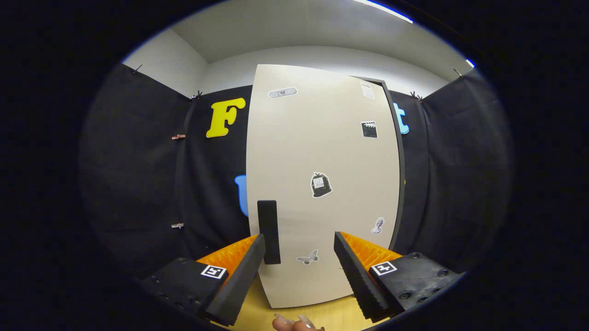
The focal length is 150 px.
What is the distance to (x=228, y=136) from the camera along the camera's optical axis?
781 mm

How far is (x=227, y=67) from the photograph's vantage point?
35.10 inches

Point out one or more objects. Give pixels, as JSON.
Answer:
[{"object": "wooden counter", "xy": [331, 315]}]

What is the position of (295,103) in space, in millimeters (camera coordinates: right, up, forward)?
(-5, 144, 252)

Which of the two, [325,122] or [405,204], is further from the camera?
[405,204]

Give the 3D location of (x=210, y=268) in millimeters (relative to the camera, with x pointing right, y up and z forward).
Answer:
(-60, -76, 67)

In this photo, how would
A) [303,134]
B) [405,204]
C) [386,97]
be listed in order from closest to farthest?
[303,134], [386,97], [405,204]

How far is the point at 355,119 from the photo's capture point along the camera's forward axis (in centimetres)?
27.9

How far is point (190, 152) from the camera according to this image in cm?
77.5

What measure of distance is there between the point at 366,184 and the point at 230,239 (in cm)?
82.9

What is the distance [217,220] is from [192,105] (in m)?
0.96

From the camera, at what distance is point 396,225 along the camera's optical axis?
29.9cm

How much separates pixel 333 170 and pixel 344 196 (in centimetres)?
6.1

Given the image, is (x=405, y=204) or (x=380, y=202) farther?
(x=405, y=204)

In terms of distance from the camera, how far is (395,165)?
0.974 feet

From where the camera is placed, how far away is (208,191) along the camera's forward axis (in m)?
0.76

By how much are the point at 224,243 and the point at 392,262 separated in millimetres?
957

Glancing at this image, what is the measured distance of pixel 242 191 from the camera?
0.75m
